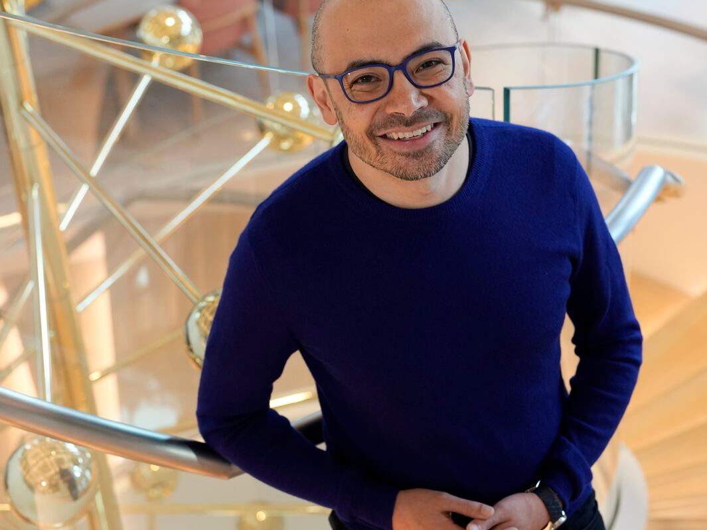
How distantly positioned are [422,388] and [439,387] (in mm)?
19

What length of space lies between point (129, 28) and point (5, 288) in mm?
3103

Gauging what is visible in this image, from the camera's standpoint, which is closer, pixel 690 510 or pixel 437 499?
pixel 437 499

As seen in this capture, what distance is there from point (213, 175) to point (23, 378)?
2.71ft

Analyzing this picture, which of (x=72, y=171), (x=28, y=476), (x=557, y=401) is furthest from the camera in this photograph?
(x=72, y=171)

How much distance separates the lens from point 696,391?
4.05m

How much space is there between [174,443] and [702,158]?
373 centimetres

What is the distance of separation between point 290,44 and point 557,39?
4.24 ft

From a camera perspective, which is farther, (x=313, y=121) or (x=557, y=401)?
(x=313, y=121)

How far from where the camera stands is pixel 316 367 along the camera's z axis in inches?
50.3

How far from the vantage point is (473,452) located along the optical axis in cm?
128

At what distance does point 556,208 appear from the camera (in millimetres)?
1243

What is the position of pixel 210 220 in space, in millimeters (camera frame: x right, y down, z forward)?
(-344, -107, 2602)

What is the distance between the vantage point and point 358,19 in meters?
1.11

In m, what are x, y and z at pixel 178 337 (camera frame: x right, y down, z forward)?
(-0.39, 0.16, 2.38)

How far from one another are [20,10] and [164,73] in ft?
1.77

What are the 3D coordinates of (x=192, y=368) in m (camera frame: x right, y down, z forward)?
(-0.35, 0.22, 2.33)

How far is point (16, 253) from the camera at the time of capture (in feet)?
7.07

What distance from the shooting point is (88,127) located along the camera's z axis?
240 centimetres

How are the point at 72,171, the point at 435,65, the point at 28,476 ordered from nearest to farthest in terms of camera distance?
the point at 435,65 → the point at 28,476 → the point at 72,171

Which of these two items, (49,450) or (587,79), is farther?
(587,79)

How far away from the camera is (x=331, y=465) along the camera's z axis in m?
1.30

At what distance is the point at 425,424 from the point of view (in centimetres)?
125
